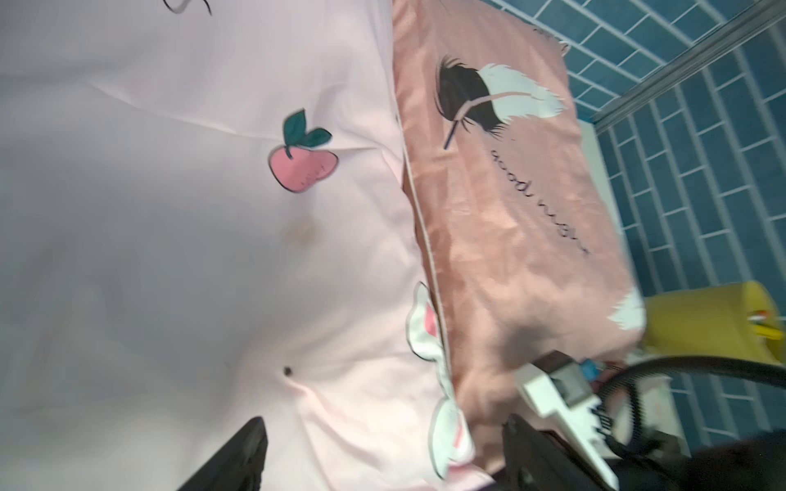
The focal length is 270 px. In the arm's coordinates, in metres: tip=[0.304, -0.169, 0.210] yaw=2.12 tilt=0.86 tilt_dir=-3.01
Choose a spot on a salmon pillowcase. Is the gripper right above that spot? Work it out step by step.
Salmon pillowcase: pixel (533, 285)
Where the gripper would land: (331, 380)
Error right in the image ≈ 0.210 m
Error up in the image ≈ 0.072 m
Image right, in the arm's axes = (cos(yaw), sin(yaw)) = (cos(2.12), sin(2.12)) = (-0.522, 0.853)
Image up, in the arm's axes = (-sin(yaw), cos(yaw)) = (-0.853, -0.522)
Move = error right × image right + error up × image up = 0.210 × (-0.522, 0.853) + 0.072 × (-0.853, -0.522) = (-0.171, 0.142) m
New position = tip + move = (0.304, -0.169) + (-0.171, 0.142) = (0.133, -0.027) m
Distance to move = √((-0.171)² + 0.142²) = 0.222 m
Lined up (within 0.02 m)? 0.222 ≥ 0.02, so no
